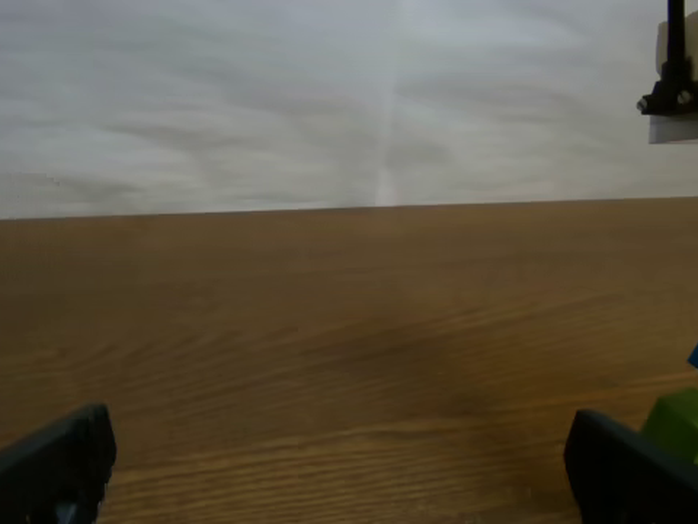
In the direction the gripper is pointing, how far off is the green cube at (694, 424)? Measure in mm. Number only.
102
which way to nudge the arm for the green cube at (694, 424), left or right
right
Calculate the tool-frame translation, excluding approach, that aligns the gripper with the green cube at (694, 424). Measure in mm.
right by 162; down by 91
